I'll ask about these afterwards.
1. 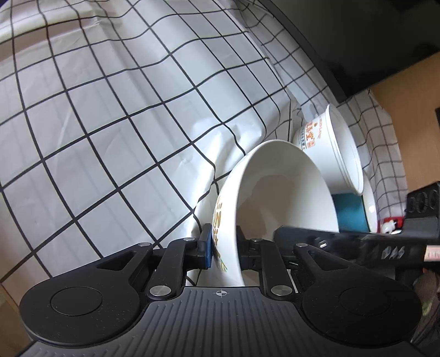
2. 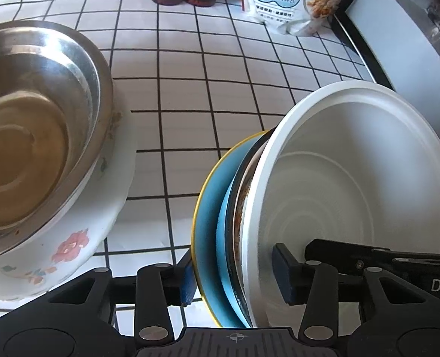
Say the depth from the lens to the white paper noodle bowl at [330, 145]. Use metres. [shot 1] 0.243 m
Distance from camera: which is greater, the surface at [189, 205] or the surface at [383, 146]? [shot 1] the surface at [383, 146]
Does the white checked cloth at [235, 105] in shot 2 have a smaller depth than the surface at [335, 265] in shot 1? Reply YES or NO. NO
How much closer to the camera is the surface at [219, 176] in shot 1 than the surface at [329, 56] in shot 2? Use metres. 0.161 m
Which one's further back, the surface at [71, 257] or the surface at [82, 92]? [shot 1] the surface at [82, 92]
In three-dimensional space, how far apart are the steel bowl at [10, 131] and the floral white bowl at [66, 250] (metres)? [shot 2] 0.108 m
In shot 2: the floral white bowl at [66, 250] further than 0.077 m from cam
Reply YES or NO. YES
